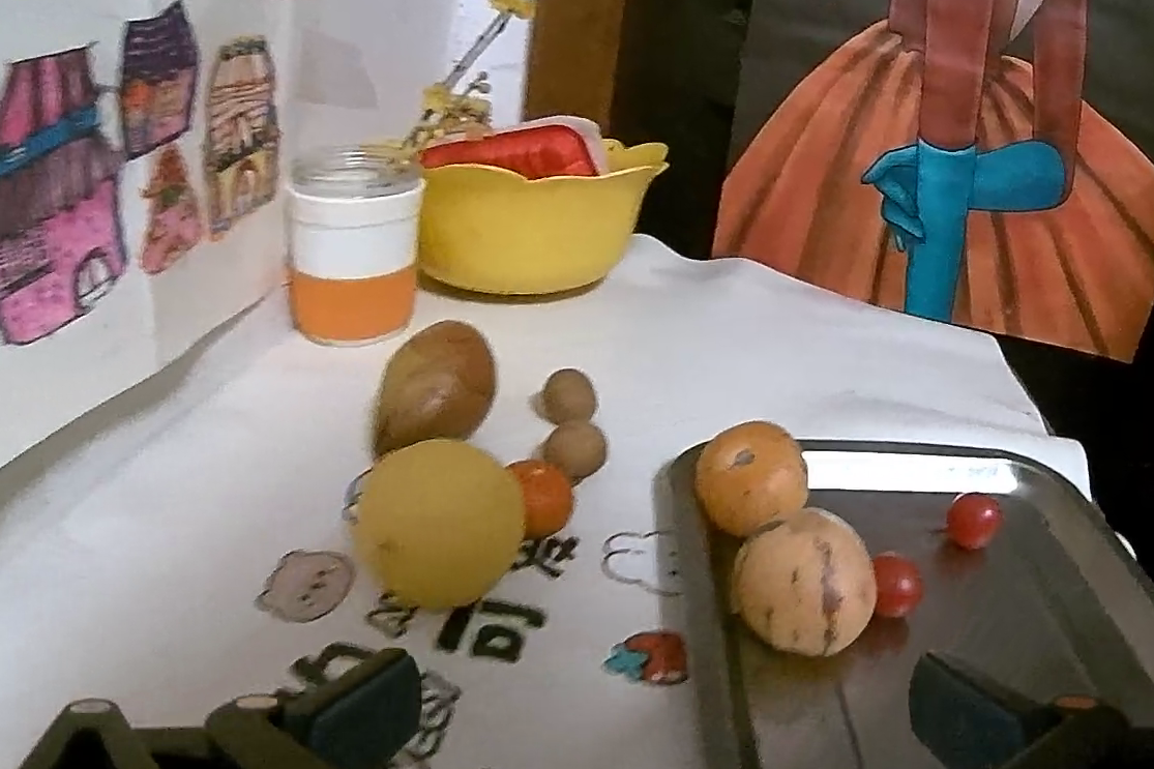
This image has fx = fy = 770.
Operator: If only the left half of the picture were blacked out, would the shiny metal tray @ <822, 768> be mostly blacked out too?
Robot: no
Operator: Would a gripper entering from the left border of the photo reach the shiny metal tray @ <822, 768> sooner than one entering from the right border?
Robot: no
